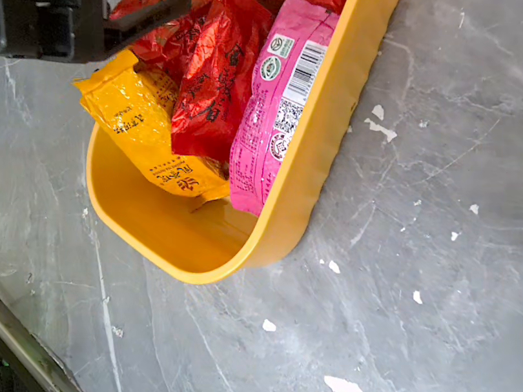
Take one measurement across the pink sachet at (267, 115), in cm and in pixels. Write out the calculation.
True size ~ 13.0 cm
Opposite edges: (232, 205), (312, 4)
Size in the image = sqrt((312 - 232)**2 + (205 - 4)**2) = 216 px
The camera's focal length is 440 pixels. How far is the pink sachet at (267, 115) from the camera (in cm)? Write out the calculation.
Distance from the camera = focal length * true size / size in the image = 440 * 13.0 / 216 = 26.5 cm
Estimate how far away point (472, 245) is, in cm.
23.7
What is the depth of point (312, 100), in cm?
22.2
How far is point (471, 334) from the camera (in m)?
0.23
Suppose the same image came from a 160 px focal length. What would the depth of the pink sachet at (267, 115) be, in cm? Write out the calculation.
Distance from the camera = focal length * true size / size in the image = 160 * 13.0 / 216 = 9.6 cm
